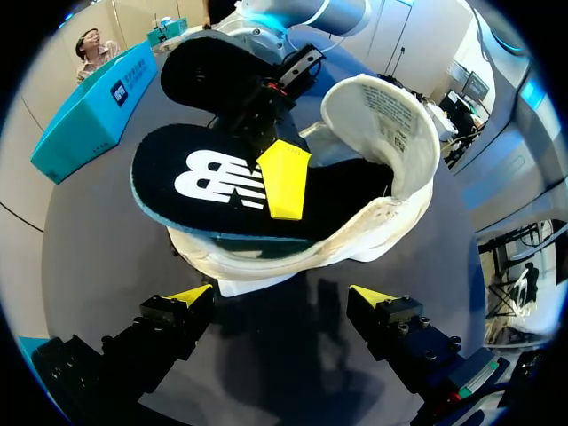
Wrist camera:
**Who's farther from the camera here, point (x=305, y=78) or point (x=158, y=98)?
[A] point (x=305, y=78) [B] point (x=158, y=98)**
B

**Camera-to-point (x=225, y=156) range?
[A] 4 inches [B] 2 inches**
A

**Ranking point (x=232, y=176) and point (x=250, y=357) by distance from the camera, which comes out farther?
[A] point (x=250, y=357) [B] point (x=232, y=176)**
A

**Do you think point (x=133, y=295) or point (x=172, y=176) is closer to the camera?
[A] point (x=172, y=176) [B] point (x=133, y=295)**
A

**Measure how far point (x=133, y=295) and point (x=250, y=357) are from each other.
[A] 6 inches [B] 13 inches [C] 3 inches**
A

